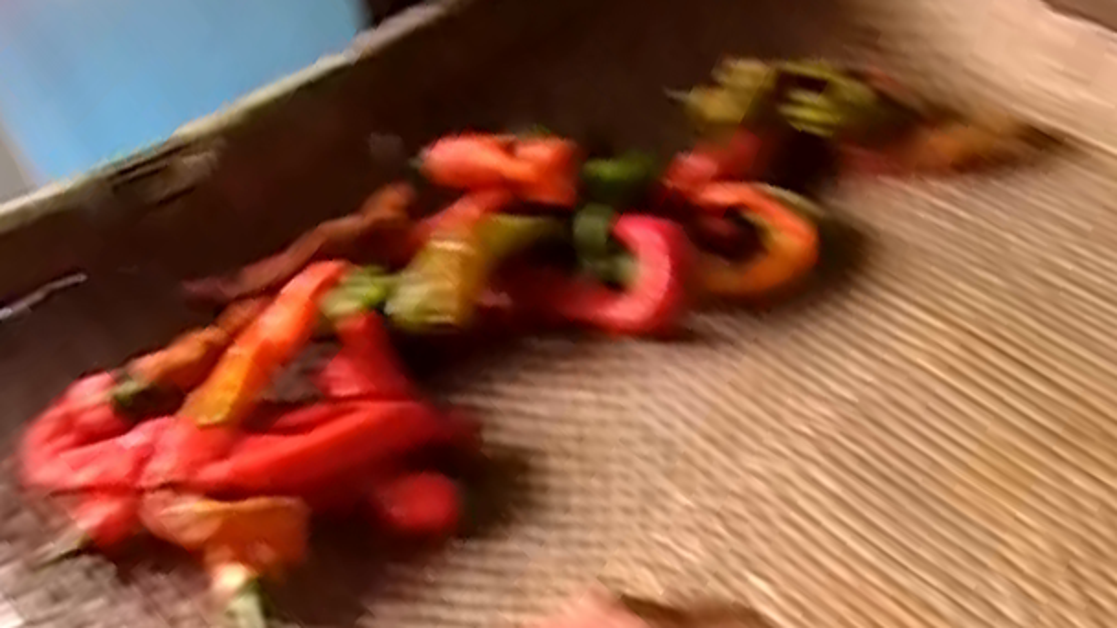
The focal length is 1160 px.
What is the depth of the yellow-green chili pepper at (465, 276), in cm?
54.6
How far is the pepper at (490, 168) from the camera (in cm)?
55.4
